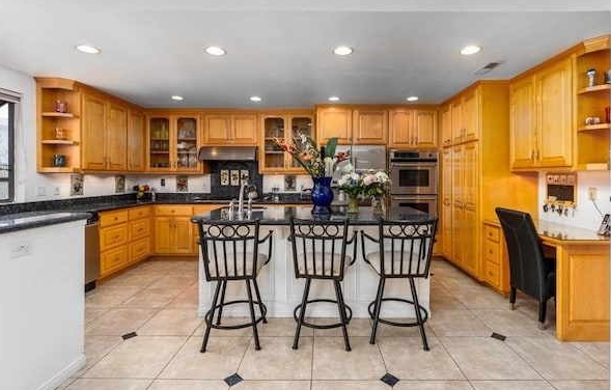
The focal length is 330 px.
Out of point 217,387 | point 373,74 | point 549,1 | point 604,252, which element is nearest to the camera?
point 549,1

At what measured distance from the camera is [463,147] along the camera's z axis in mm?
4254

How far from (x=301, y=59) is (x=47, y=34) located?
2.05 m

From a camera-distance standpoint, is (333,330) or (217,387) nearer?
(217,387)

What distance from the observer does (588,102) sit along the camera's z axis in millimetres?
2878

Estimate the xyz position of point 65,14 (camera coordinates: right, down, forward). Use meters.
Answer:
(-1.65, -1.24, 2.28)

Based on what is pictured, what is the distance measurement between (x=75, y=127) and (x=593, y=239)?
5.21 m

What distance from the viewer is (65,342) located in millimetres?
2021

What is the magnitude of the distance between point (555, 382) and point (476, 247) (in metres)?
1.99

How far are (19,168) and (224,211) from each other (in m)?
2.32

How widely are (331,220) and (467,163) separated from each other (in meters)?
2.49

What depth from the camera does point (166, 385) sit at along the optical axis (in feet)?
6.57

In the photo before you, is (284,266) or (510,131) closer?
(284,266)

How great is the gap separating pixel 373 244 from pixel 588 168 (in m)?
1.87

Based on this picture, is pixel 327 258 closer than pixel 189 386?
No

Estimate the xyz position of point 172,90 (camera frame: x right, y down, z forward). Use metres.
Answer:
(-1.70, -1.33, 4.25)

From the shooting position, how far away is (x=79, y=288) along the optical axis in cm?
211

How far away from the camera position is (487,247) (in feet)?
12.2

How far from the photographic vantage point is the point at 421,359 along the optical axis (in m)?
2.29

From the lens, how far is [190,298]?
3484mm

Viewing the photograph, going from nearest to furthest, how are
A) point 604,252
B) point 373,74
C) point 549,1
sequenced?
point 549,1, point 604,252, point 373,74

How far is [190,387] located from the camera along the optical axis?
1.98 meters

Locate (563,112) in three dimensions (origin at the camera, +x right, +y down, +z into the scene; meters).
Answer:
(2.30, -0.73, 2.99)
